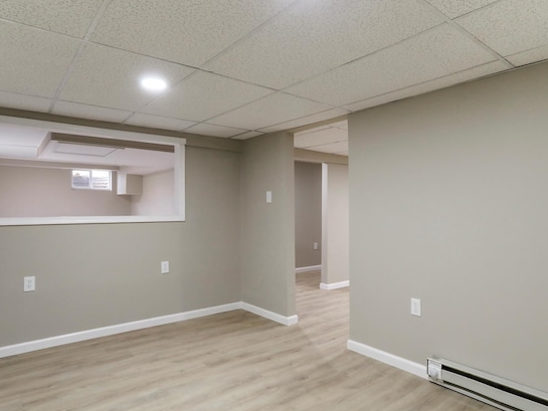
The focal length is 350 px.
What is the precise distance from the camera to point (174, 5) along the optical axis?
4.90 ft

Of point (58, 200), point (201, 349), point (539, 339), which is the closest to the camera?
point (539, 339)

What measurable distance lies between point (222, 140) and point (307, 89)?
2.03 meters

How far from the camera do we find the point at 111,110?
3.11 meters

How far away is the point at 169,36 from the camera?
1.76 meters

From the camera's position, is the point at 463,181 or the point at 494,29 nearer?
the point at 494,29

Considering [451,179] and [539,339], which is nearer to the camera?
[539,339]

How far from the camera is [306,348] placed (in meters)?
3.17

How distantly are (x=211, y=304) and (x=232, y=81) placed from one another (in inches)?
112

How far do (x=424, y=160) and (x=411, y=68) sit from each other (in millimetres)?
755

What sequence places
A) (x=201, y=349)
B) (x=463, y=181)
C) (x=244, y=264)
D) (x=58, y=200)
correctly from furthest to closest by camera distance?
(x=58, y=200), (x=244, y=264), (x=201, y=349), (x=463, y=181)

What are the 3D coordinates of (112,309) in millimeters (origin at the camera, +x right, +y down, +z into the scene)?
(-1647, 1058, 3606)

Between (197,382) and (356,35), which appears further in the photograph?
(197,382)

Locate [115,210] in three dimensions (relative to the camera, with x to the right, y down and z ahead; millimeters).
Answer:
(-4120, 137, 9245)

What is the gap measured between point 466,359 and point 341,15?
229 centimetres

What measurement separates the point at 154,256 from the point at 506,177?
11.0 ft

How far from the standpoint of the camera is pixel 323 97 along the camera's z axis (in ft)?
8.78

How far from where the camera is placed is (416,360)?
2.61m

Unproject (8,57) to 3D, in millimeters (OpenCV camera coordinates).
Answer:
(-1483, -825, 2029)

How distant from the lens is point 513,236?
2.13m

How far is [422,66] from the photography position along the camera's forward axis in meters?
2.08

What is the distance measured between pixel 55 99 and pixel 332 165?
12.7ft

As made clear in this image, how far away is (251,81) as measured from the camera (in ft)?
7.75
